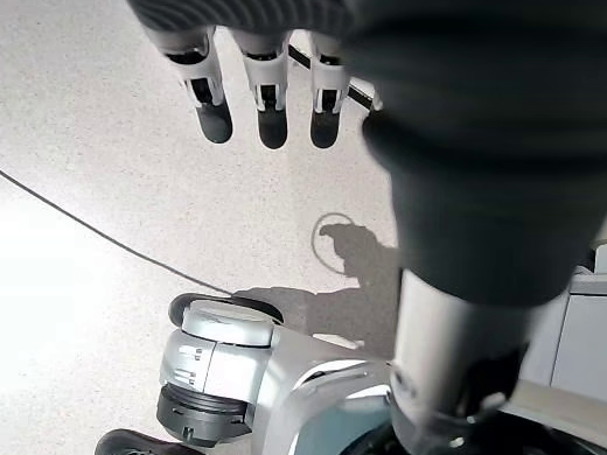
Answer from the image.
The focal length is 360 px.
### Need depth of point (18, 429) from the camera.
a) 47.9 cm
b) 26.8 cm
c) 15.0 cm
a)

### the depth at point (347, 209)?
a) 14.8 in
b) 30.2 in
b)

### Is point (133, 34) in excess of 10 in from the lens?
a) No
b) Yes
b)

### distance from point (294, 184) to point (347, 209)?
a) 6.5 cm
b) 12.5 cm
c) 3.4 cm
b)

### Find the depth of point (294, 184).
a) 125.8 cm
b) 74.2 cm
b)

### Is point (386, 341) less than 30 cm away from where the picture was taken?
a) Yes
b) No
b)

